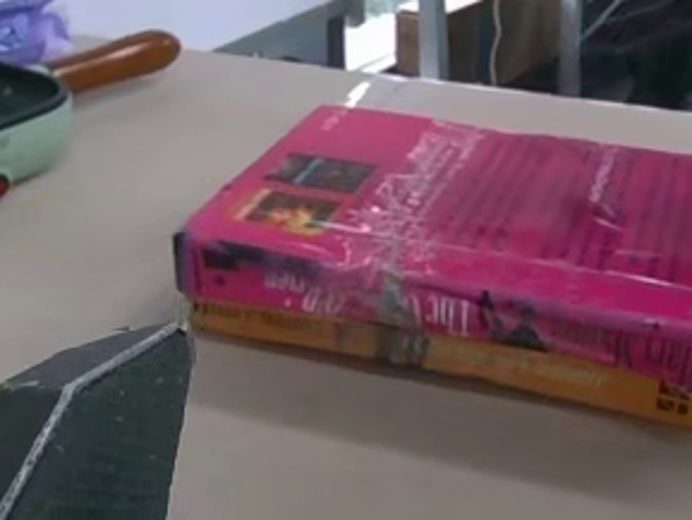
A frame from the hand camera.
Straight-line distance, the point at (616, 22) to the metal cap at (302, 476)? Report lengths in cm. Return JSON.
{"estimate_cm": null}
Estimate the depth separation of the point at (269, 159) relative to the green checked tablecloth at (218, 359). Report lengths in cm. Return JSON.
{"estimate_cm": null}
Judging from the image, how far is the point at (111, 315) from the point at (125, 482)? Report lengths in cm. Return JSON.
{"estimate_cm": 38.2}
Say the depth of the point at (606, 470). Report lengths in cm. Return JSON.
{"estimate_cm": 34.3}
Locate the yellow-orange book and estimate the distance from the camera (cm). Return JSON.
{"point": [460, 370], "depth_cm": 38.4}
